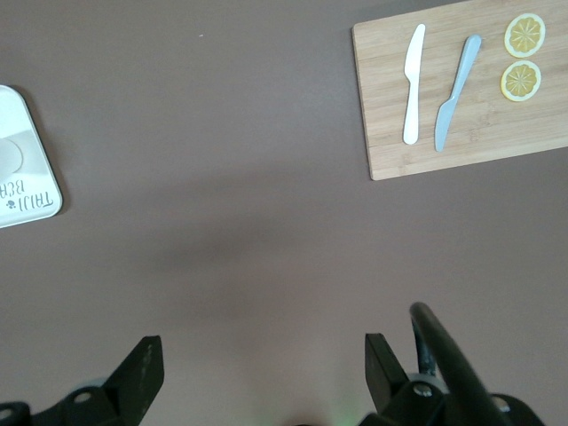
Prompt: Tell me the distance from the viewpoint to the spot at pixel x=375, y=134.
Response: 54.1cm

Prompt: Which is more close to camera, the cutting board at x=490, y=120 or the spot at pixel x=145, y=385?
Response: the spot at pixel x=145, y=385

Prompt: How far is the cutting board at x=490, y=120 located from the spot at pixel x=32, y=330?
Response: 89.5cm

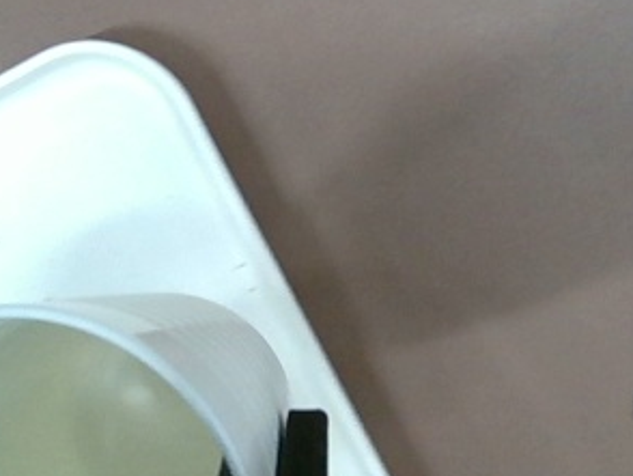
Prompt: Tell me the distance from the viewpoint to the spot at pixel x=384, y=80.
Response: 24.4cm

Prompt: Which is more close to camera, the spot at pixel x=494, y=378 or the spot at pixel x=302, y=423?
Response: the spot at pixel x=302, y=423

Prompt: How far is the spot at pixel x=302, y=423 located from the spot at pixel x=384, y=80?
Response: 12.1cm

